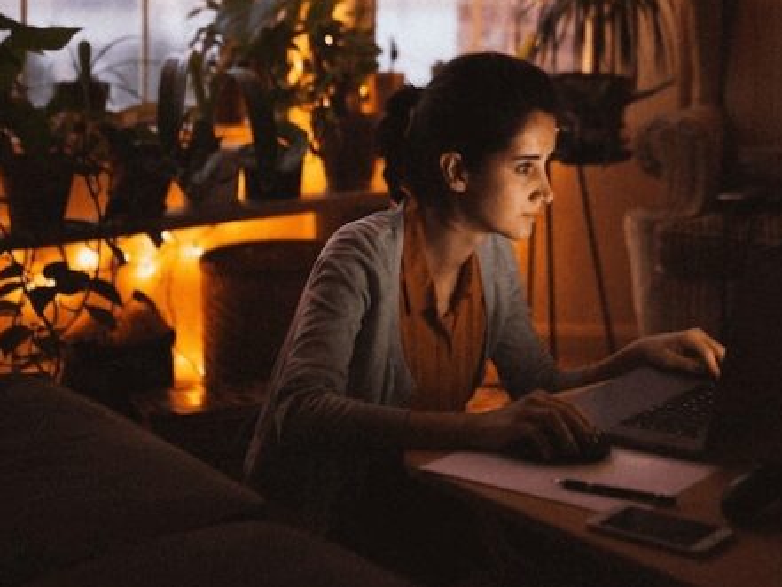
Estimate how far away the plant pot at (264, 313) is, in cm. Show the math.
Edge pixels: (260, 241), (260, 386)
Real size across the line of sight ≈ 33.2 cm
Size in the image = 386 - 241 = 145 px
Focal length ≈ 1580 px
Distance = focal length × real size / size in the image = 1580 × 33.2 / 145 = 361.8 cm
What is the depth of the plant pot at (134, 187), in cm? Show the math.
Edge pixels: (110, 190), (169, 190)
Real size across the line of sight ≈ 12.6 cm
Size in the image = 169 - 110 = 59 px
Distance = focal length × real size / size in the image = 1580 × 12.6 / 59 = 337.4 cm
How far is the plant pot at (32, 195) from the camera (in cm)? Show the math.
Edge pixels: (36, 155), (36, 236)
Real size across the line of sight ≈ 16.7 cm
Size in the image = 236 - 155 = 81 px
Distance = focal length × real size / size in the image = 1580 × 16.7 / 81 = 325.8 cm
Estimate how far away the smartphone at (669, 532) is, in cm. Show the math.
Edge pixels: (598, 515), (724, 545)
Real size across the line of sight ≈ 11.6 cm
Size in the image = √((724 - 598)² + (545 - 515)²) = 130 px
Distance = focal length × real size / size in the image = 1580 × 11.6 / 130 = 141.0 cm
